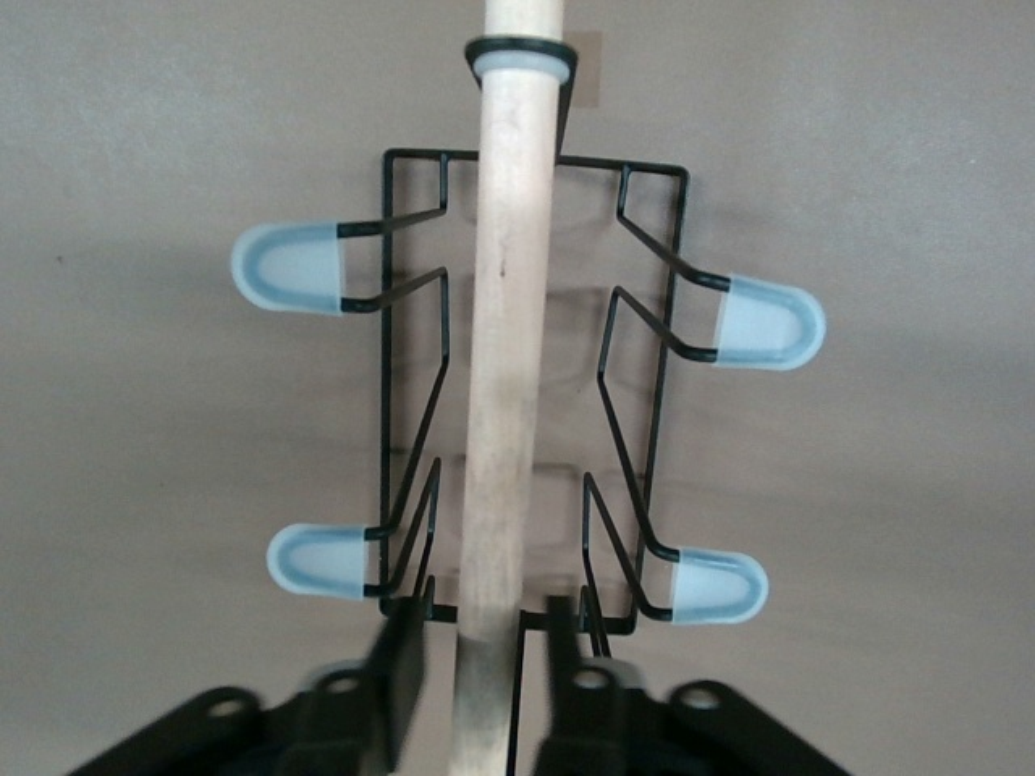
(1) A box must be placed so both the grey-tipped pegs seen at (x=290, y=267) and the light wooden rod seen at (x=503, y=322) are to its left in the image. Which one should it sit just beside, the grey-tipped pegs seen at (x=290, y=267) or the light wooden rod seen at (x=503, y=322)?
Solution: The light wooden rod.
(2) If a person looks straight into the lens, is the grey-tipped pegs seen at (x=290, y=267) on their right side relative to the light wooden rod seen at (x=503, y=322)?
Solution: Yes.
